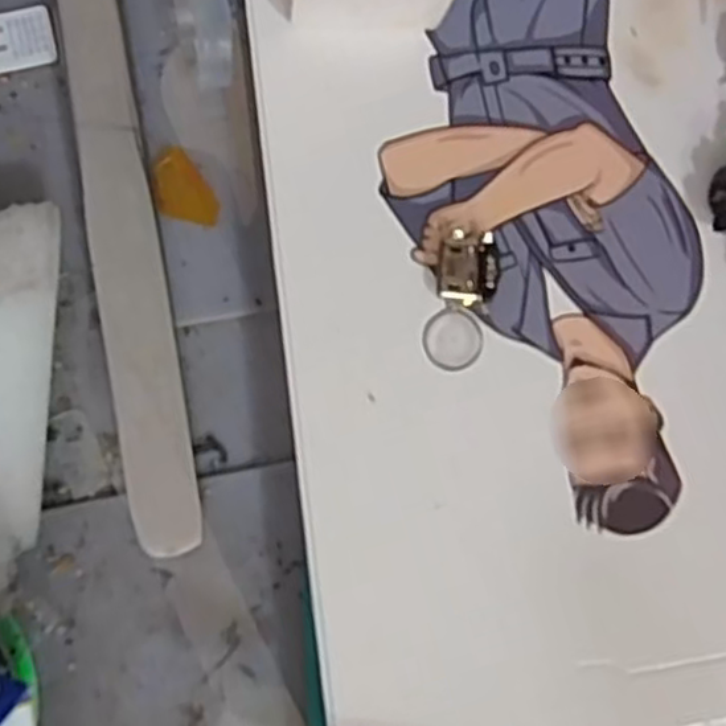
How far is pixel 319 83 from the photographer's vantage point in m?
0.109

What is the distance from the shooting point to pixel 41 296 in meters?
0.105

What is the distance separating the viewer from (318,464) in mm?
106

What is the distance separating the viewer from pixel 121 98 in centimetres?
11.0

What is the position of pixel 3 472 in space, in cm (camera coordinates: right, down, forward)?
(-4.2, 1.2, 10.2)

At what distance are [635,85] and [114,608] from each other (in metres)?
0.098

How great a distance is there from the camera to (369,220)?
4.28 inches

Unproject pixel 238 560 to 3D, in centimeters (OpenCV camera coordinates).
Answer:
(-1.6, 2.4, 11.6)

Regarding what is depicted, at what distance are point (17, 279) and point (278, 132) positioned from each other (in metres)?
0.038

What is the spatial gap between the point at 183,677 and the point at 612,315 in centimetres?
7.1

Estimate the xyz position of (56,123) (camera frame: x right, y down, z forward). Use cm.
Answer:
(-4.4, -3.5, 11.6)

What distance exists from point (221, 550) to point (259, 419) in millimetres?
17

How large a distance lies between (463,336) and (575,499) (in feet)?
0.079

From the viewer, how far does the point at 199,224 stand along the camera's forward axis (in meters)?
0.117

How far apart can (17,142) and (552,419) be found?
0.272ft

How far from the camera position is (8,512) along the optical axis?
102 millimetres

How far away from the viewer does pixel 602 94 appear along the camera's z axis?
11.3cm

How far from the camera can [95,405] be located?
11.6 centimetres
